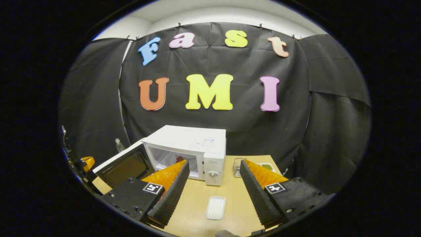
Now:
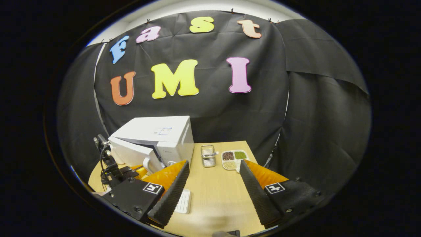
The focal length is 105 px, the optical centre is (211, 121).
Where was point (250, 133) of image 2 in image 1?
[274, 148]
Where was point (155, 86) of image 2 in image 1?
[189, 96]
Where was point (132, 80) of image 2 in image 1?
[164, 87]
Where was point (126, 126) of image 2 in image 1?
[158, 133]
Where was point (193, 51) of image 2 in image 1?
[229, 65]
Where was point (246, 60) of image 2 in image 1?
[277, 80]
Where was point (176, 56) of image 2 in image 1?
[212, 69]
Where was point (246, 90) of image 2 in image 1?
[275, 109]
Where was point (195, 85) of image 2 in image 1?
[230, 101]
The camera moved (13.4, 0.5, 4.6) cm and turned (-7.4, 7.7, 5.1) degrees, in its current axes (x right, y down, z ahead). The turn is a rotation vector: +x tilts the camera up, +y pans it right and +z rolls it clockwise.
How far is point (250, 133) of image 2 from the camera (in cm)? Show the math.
Match in image 1: (274, 148)
Lens distortion: too large to triangulate
Depth: about 85.4 cm
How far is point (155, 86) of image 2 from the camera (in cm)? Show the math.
Match in image 1: (189, 96)
Lens distortion: too large to triangulate
Depth: about 67.6 cm
